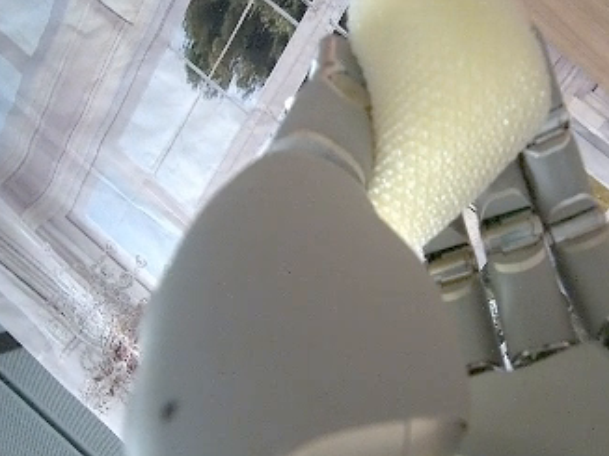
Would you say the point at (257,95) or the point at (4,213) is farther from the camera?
The point at (4,213).
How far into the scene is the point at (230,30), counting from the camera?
Around 0.642 m.
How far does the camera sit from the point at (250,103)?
Around 0.632 m.
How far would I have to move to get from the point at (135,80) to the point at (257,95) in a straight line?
Around 0.196 m.
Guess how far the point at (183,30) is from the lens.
Around 0.668 m.
